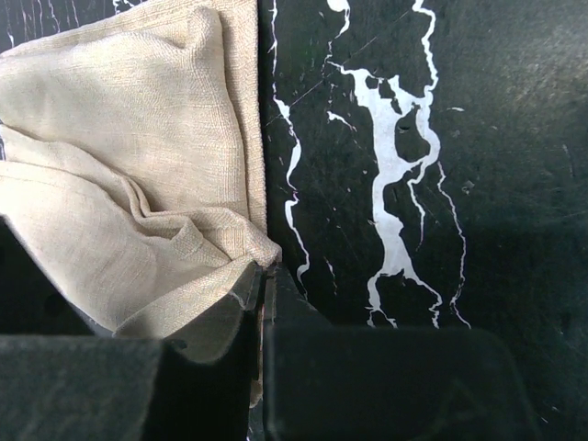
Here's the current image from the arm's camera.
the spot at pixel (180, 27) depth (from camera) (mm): 153
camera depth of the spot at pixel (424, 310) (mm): 119
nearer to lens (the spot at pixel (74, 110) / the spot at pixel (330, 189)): spot at pixel (330, 189)
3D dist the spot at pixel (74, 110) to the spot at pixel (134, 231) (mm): 74
